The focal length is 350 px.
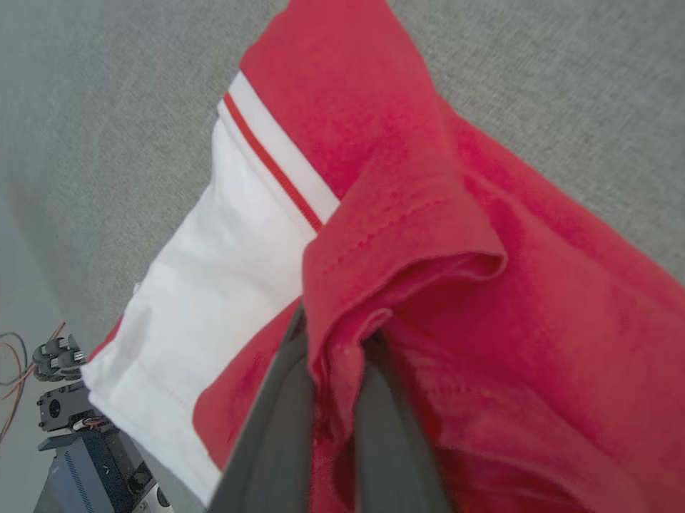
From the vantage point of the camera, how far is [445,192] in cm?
8.2

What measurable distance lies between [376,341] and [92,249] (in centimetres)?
18.8

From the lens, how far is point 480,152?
4.26 inches

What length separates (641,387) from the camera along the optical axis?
0.09 meters

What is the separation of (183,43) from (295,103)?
0.370ft

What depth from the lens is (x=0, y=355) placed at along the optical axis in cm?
92.6

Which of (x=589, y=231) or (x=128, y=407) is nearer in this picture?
(x=589, y=231)

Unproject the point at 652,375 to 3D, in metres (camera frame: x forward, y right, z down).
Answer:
(0.087, 0.076, 0.029)

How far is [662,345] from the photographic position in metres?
0.09

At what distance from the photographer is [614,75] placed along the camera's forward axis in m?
0.10

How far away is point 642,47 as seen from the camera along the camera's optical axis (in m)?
0.10

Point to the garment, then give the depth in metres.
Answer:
[407,235], 0.076 metres

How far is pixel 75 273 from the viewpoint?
0.20m

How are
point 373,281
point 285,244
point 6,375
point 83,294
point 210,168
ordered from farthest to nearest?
point 6,375
point 83,294
point 210,168
point 285,244
point 373,281

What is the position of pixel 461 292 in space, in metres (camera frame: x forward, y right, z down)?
(0.097, 0.032, 0.010)

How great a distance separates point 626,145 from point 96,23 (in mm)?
287

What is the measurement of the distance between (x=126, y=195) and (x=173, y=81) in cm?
6.5

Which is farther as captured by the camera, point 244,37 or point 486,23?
point 244,37
